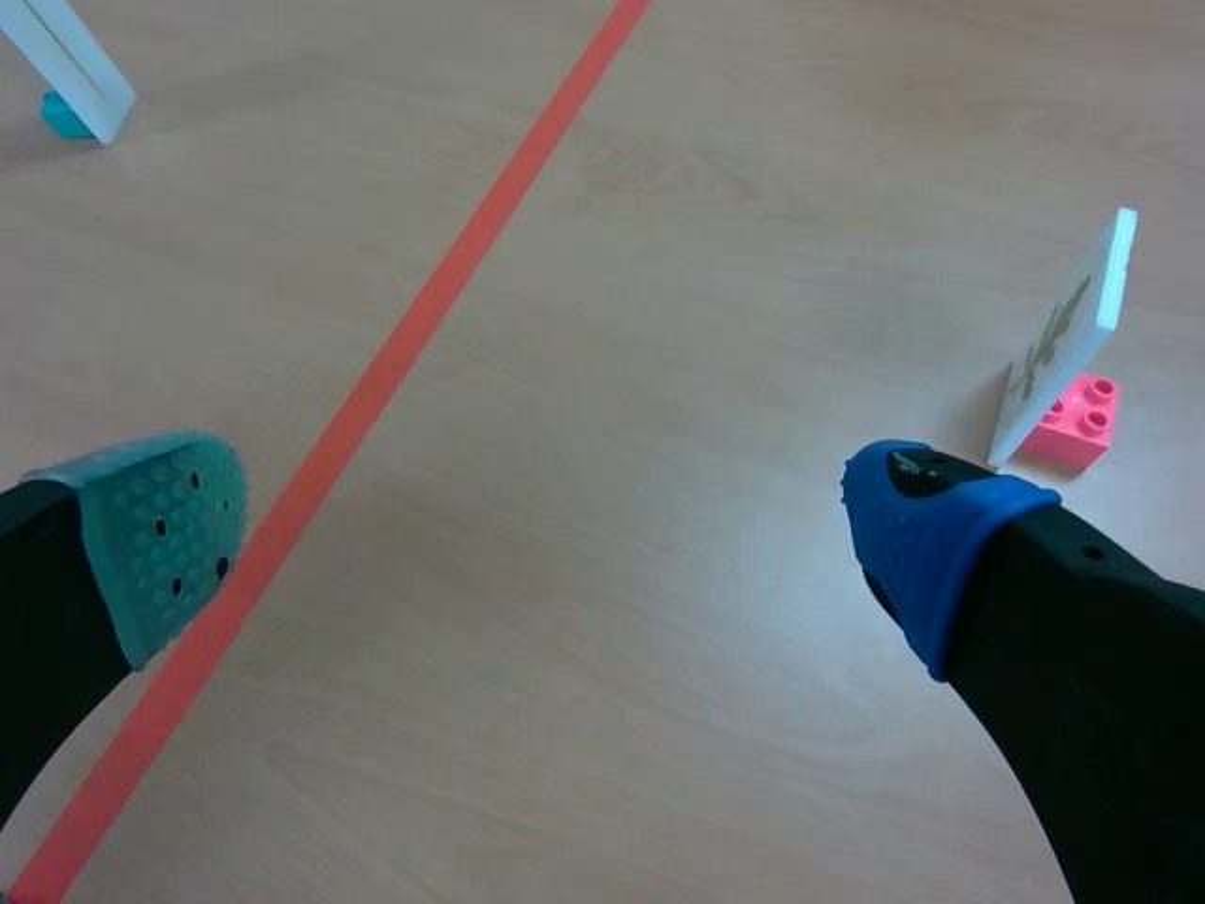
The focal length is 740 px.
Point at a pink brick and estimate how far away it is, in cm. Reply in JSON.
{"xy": [1074, 434], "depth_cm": 29.2}
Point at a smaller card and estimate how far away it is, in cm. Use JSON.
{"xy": [1081, 321], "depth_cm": 24.4}
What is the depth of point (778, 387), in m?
0.339
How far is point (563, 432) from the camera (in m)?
0.335
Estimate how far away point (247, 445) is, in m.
0.342
